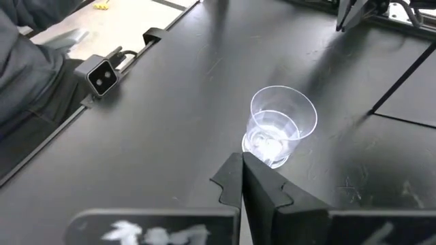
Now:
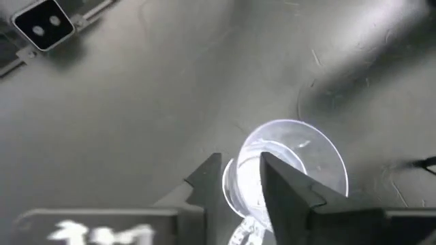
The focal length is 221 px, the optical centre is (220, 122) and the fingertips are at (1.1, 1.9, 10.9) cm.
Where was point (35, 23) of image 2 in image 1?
[98, 77]
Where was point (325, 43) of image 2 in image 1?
[285, 55]
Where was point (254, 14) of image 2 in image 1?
[233, 48]
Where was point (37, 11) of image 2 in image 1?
[99, 69]
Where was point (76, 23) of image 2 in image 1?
[117, 75]
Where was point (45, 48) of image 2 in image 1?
[102, 94]
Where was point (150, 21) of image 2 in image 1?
[164, 65]
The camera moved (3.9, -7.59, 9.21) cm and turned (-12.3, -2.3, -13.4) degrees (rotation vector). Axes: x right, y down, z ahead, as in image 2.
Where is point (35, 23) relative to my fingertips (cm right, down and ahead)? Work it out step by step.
Same point in image 1: (98, 77)
Lens distortion: small
Without the rotation = (98, 77) rotated by (12.3, 2.3, 13.4) degrees = (120, -2)
Disparity in x = 120 - 35 = 85 px
Pixels from centre = 120 - 220 = -100 px
Depth = (focal length * move right - pixels from centre * move ahead) / disparity = (221 * 3.9 - (-100) * 9.21) / 85 = (861.9 - (-921)) / 85 = 1782.9 / 85 = 21.0 cm
Right of the camera ≈ -17.8 cm
Down from the camera ≈ -9.5 cm
Offset = (right, down, depth) - fingertips = (-17.8, -9.5, 21.0) - (1.1, 1.9, 10.9) = (-18.9, -11.4, 10.1) cm
Between the fingers? no
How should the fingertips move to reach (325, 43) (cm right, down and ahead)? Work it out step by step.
Same point in image 1: (285, 55)
Lens distortion: small
Without the rotation = (285, 55) rotated by (12.3, 2.3, 13.4) degrees = (322, 18)
Disparity in y = 18 - 43 = -25 px
Pixels from centre = 18 - 122 = -104 px
Depth = (focal length * move down - pixels from centre * move ahead) / disparity = (221 * (-7.59) - (-104) * 9.21) / (-25) = (-1677.39 - (-957.84)) / (-25) = -719.55 / (-25) = 28.8 cm
Right of the camera ≈ 13.8 cm
Down from the camera ≈ -10.5 cm
Offset = (right, down, depth) - fingertips = (13.8, -10.5, 28.8) - (1.1, 1.9, 10.9) = (12.7, -12.4, 17.9) cm
Between the fingers? no
